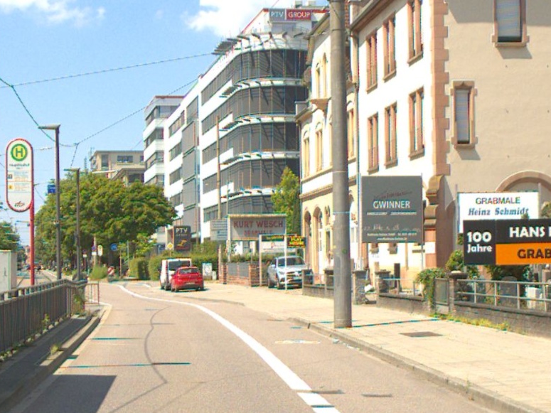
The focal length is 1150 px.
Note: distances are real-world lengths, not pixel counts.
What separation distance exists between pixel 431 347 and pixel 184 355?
13.6 feet

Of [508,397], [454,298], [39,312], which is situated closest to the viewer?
[508,397]

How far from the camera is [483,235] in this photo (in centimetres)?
2697

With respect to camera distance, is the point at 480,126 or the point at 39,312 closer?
the point at 39,312

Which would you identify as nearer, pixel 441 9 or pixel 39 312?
pixel 39 312

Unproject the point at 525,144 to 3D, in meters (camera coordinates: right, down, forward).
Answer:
(8.63, -2.03, 40.46)

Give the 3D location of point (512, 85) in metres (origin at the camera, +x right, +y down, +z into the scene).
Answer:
(8.16, -3.96, 40.46)

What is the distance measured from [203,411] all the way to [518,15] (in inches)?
1231

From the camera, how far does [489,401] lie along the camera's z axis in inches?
512

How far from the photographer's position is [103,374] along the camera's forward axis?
15.9 m

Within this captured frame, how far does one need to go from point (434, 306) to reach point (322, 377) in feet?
43.8

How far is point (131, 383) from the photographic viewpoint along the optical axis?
14.8 metres

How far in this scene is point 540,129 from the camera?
133 ft

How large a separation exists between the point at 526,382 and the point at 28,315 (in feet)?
29.8

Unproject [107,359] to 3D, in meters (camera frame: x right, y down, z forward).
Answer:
(-2.73, 2.38, 18.50)

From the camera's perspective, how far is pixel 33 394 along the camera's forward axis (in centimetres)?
1340

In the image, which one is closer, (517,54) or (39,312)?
(39,312)

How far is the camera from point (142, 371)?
54.8ft

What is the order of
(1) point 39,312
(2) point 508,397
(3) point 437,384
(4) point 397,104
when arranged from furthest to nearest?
(4) point 397,104 > (1) point 39,312 > (3) point 437,384 > (2) point 508,397

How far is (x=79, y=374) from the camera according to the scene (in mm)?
15852

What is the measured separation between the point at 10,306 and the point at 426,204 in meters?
26.8

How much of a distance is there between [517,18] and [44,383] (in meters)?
29.7

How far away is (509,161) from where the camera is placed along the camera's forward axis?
40407 millimetres
